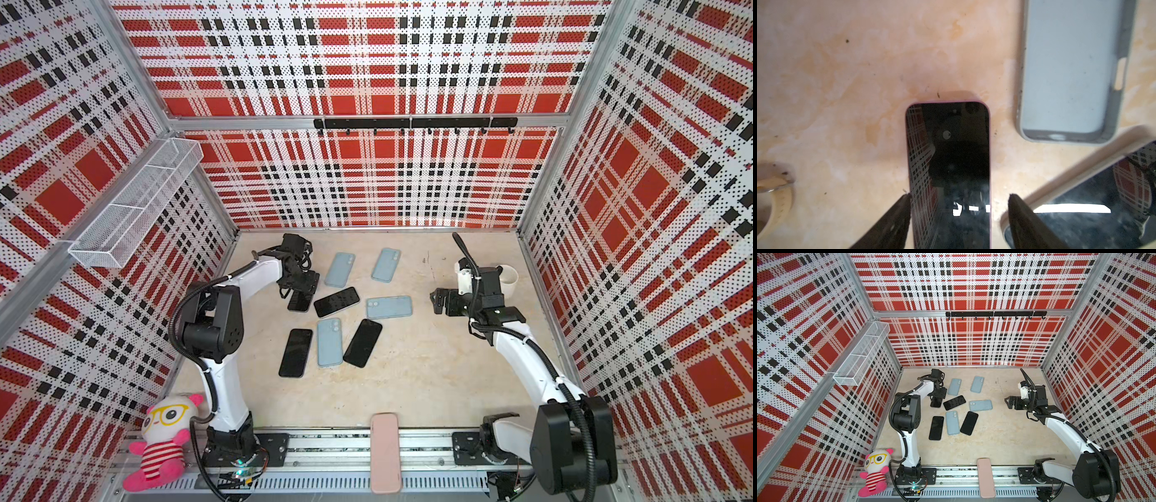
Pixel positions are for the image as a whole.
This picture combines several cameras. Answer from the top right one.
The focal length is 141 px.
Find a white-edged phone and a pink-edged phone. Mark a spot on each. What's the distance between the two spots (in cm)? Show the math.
White-edged phone: at (1102, 204), depth ≈ 11.5 cm
Pink-edged phone: at (951, 172), depth ≈ 12.7 cm
Offset in the image plane ≈ 12.6 cm
Depth offset = 12.7 − 11.5 = 1.2 cm
Straight-line distance = √(offset in the image plane² + depth offset²) = √(12.6² + 1.2²) = 12.7 cm
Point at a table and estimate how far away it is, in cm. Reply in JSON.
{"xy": [843, 86], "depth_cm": 12.9}
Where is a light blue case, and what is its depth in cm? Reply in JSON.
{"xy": [1065, 71], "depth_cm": 11.3}
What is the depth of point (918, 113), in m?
0.125
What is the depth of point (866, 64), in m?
0.126
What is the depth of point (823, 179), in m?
0.139
